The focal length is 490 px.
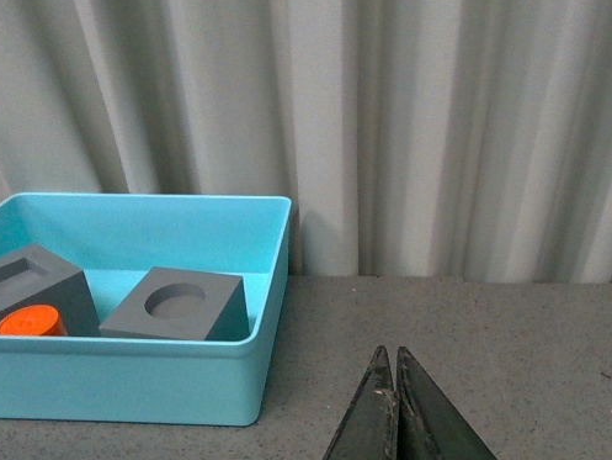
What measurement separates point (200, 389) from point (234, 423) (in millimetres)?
49

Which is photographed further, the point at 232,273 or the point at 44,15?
the point at 232,273

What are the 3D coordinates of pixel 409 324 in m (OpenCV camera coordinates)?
(0.109, 0.100, 0.509)

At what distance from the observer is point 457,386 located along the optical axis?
432mm

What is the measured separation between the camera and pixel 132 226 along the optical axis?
1.915 ft

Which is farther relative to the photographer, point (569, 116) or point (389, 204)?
point (389, 204)

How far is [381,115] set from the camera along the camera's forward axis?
53.7cm

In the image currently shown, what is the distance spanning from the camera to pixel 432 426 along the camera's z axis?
0.237 ft

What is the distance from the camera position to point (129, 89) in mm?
522

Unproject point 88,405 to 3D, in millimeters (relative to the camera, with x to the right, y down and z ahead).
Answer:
(-175, 141, 399)

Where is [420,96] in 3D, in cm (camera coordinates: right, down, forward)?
(11.6, -13.4, 49.3)

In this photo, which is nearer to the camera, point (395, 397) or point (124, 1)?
point (395, 397)

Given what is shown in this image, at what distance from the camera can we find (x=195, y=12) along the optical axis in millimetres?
477

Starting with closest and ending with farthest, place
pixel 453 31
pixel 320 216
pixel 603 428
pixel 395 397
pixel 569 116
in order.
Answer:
pixel 395 397 → pixel 603 428 → pixel 453 31 → pixel 569 116 → pixel 320 216

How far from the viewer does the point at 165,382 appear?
1.230 ft

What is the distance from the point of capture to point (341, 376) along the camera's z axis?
448 mm

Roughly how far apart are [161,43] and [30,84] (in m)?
0.14

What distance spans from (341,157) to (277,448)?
0.947ft

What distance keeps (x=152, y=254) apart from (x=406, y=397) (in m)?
0.56

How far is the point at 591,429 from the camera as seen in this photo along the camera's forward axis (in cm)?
38.3

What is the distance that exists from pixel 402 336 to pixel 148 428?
251mm

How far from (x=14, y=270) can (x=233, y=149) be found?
24.8 cm

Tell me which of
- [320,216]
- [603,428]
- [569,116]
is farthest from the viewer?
[320,216]
